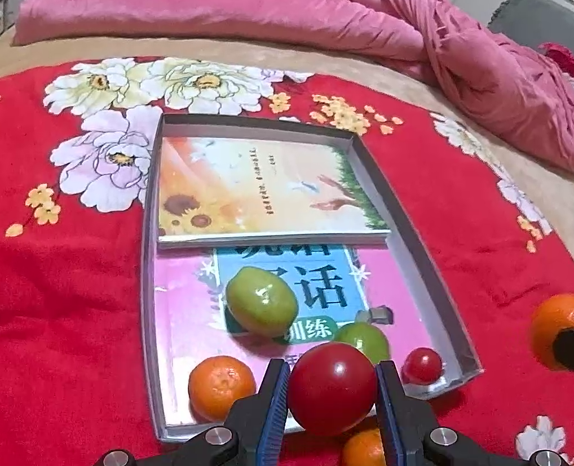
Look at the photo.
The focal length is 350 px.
the point at (x=417, y=139) observed depth = 46.4 centimetres
range to the point at (x=494, y=273) = 33.5 centimetres
the point at (x=385, y=413) distance from the point at (x=494, y=273) = 32.2 centimetres
the point at (x=410, y=379) behind the point at (x=385, y=413) (depth) = 13.5 centimetres
the point at (x=417, y=139) to the point at (x=413, y=35) dist = 43.1 centimetres
camera range to the point at (x=413, y=35) = 70.1 centimetres
